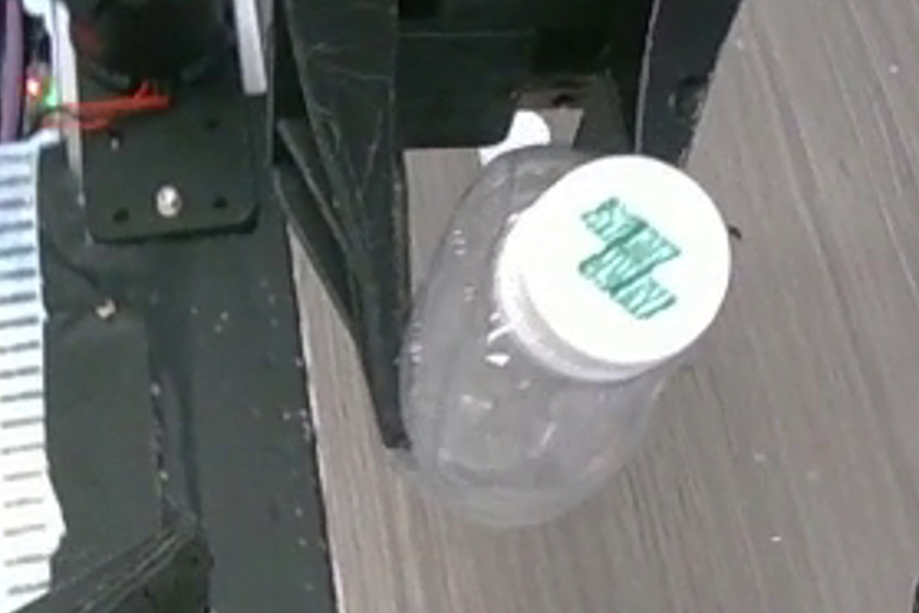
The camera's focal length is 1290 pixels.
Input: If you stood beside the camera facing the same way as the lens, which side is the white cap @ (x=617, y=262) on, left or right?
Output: right
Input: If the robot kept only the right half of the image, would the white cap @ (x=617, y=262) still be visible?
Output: yes
